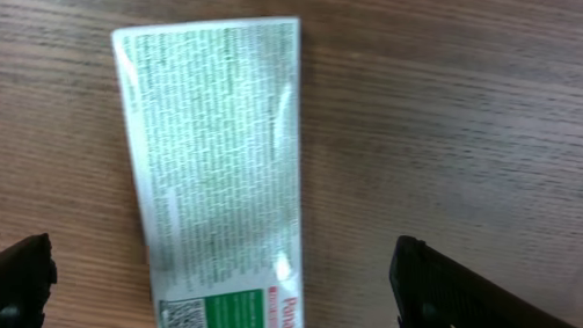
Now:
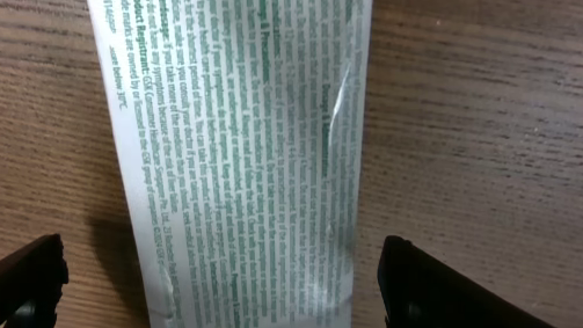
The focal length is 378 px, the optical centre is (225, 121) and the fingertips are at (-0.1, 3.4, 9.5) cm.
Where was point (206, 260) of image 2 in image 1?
[192, 223]
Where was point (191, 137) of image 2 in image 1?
[181, 133]
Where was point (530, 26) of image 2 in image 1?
[421, 57]
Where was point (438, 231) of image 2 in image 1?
[371, 212]
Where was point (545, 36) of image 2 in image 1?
[432, 64]
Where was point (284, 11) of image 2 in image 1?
[241, 48]
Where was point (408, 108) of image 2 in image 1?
[340, 117]
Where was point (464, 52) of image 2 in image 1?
[376, 76]
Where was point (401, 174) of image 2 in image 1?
[339, 167]
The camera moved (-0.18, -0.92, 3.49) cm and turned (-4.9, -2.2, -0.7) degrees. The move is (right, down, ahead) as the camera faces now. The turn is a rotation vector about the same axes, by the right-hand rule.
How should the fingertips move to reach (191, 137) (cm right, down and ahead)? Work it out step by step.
Same point in image 1: (181, 133)
Lens distortion: small
Corrected for the turn = (181, 133) rotated by (4.9, 2.2, 0.7) degrees = (196, 100)
Shift in y = 100 - 137 = -37 px
Pixels from centre = 100 - 121 = -21 px
Depth = (focal length * move down - pixels from centre * move ahead) / shift = (378 * (-0.92) - (-21) * 3.49) / (-37) = (-347.76 - (-73.29)) / (-37) = -274.47 / (-37) = 7.4 cm
Right of the camera = (x - centre x) * depth / focal length = (191 - 225) * 7.4 / 378 = -0.7 cm
Down from the camera = (y - centre y) * depth / focal length = (137 - 121) * 7.4 / 378 = 0.3 cm
From the fingertips = (right, down, depth) - fingertips = (-0.7, 0.3, 7.4) - (-0.1, 3.4, 9.5) = (-0.6, -3.1, -2.1) cm
Between the fingers? no
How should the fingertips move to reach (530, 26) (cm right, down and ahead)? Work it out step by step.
Same point in image 1: (421, 57)
Lens distortion: small
Corrected for the turn = (421, 57) rotated by (4.9, 2.2, 0.7) degrees = (445, 24)
Shift in x = 445 - 530 = -85 px
Pixels from centre = 445 - 225 = 220 px
Depth = (focal length * move right - pixels from centre * move ahead) / shift = (378 * (-0.18) - 220 * 3.49) / (-85) = (-68.04 - 767.8) / (-85) = -835.84 / (-85) = 9.8 cm
Right of the camera ~ 8.1 cm
Down from the camera ~ -2.5 cm
From the fingertips = (right, down, depth) - fingertips = (8.1, -2.5, 9.8) - (-0.1, 3.4, 9.5) = (8.2, -5.9, 0.3) cm
Between the fingers? no
